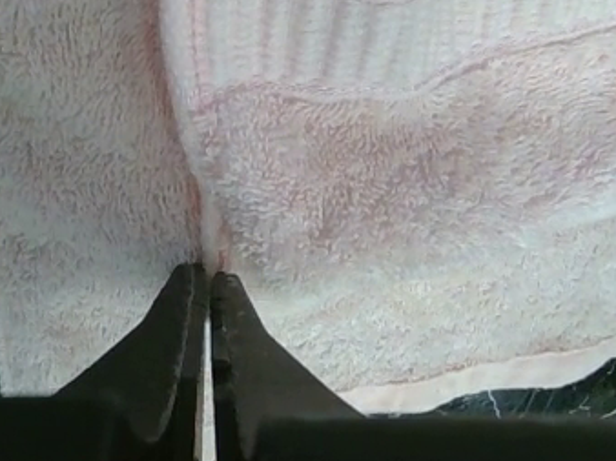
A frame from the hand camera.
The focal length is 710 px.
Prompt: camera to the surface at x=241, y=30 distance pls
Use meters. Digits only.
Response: 0.130

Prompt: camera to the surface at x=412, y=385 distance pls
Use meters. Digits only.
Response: 0.222

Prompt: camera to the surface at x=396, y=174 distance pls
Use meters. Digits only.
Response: 0.164

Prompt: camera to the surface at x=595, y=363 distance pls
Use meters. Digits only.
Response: 0.256

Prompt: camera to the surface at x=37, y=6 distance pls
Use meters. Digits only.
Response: 0.115

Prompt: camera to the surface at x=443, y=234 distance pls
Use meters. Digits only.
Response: 0.181

